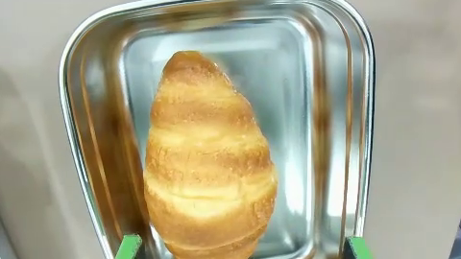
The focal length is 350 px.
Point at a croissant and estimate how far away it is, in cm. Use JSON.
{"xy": [208, 170], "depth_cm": 15.3}
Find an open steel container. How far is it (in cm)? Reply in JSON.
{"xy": [338, 102], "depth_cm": 16.1}
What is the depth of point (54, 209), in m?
0.205
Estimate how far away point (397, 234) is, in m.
0.239
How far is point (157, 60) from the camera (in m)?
0.175
